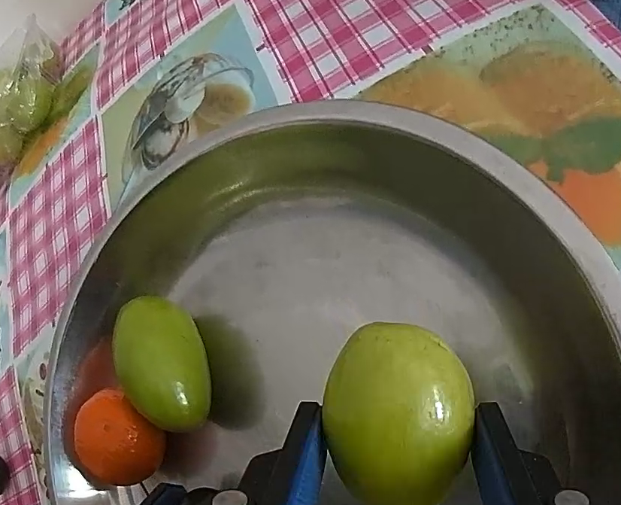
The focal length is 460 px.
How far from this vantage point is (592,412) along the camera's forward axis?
9.8 cm

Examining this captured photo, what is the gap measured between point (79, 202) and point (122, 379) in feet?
0.51

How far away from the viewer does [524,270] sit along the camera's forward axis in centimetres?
11.8

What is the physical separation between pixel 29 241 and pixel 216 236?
0.20 meters

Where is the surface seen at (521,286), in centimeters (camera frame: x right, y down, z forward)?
(6.0, 0.9, 12.2)

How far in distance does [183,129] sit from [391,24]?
11.8 centimetres

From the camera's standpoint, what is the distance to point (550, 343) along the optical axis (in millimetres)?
115

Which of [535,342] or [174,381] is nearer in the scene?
[535,342]

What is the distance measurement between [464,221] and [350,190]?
4.6cm

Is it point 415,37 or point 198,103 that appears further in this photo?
point 198,103

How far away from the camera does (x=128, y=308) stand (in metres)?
0.17

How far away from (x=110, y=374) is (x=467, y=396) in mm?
163

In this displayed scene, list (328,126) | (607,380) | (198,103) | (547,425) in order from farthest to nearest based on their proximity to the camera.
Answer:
(198,103) → (328,126) → (547,425) → (607,380)

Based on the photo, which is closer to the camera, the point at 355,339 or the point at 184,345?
the point at 355,339

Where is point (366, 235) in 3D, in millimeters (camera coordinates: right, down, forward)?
(20, -6, 162)

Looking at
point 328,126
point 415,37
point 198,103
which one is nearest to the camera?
point 328,126

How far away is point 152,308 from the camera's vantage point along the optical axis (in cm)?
16.7

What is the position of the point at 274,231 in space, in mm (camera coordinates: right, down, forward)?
(-14, -8, 182)

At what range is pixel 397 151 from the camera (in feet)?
0.46

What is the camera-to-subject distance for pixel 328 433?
0.11 m

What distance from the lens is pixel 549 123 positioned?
5.67 inches

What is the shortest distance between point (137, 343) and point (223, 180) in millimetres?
70

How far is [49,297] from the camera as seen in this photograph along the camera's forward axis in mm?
259
